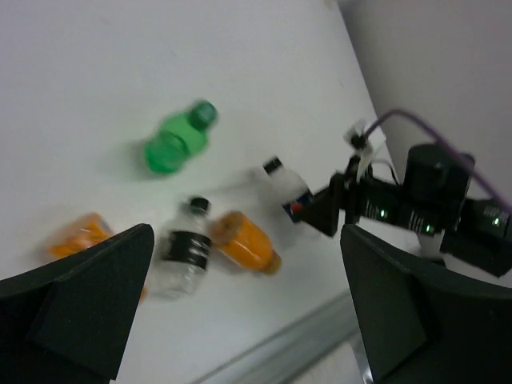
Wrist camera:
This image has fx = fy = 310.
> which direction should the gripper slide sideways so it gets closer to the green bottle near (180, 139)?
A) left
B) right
A)
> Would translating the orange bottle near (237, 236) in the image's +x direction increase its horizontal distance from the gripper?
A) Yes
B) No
B)
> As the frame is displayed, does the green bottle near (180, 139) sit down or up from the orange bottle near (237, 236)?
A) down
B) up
B)
